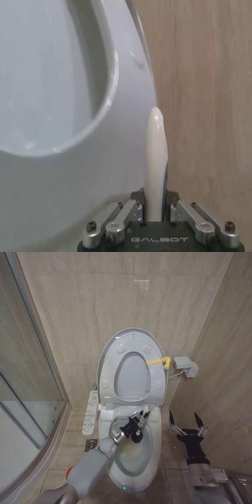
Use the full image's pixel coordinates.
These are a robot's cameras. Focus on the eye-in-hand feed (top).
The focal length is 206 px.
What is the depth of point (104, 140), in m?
0.235
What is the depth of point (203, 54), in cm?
62.1
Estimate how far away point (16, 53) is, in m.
0.243
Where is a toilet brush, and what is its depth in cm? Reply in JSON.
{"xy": [154, 162], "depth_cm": 17.8}
